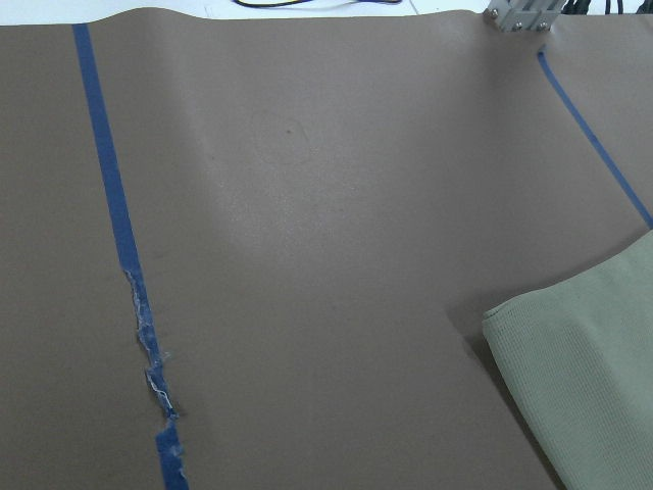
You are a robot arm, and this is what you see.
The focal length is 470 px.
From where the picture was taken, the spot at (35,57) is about 0.312 m away.
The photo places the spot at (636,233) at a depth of 0.380 m.
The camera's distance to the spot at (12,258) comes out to 0.249 m.
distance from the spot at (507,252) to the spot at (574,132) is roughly 0.164 m
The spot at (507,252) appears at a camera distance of 0.337 m.
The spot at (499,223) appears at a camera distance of 0.348 m.
